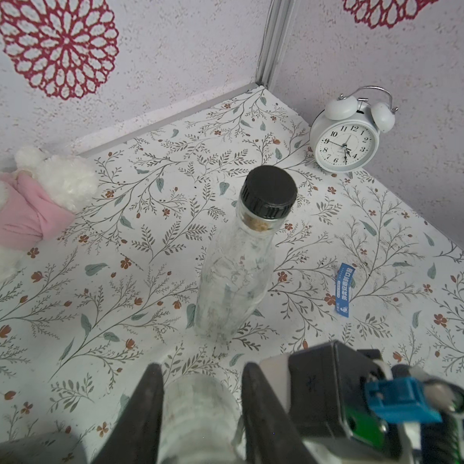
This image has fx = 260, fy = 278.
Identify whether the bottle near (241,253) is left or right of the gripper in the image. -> Easy: right.
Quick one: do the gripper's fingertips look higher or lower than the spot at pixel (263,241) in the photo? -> The gripper's fingertips are lower in the photo.
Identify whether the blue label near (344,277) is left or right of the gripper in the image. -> Easy: right.
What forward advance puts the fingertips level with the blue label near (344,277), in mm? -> About 265mm, forward only.
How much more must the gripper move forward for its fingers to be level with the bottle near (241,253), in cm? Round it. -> The bottle near (241,253) is 9cm ahead.
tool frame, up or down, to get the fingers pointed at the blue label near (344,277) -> Go down.
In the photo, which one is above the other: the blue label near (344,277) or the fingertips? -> In the photo, the blue label near (344,277) is above the fingertips.
